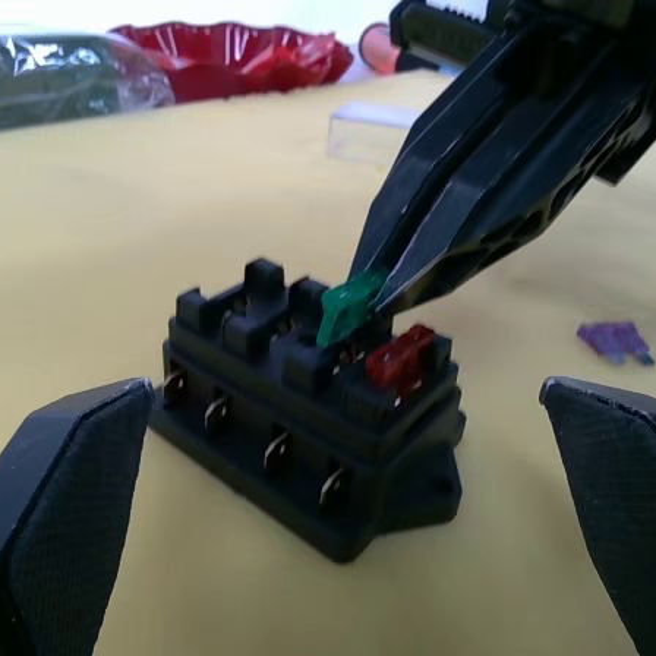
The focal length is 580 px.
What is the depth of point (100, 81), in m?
0.424
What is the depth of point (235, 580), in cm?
11.4
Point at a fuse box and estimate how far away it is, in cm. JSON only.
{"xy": [315, 425], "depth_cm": 12.2}
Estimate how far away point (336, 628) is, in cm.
10.7
